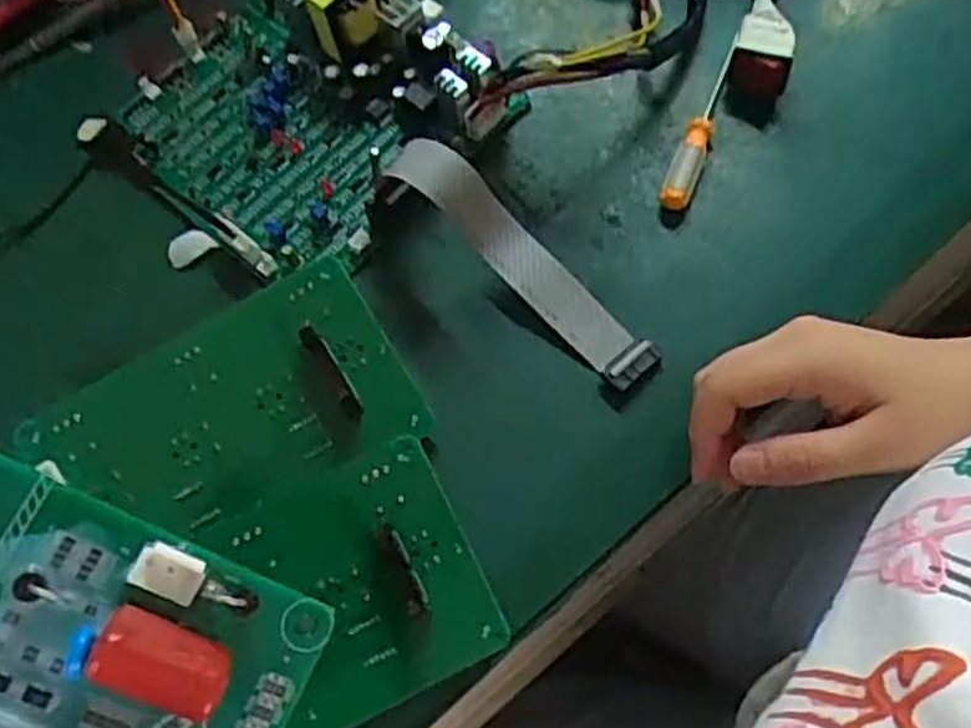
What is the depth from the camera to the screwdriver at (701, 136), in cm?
48.6
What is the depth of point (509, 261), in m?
0.419
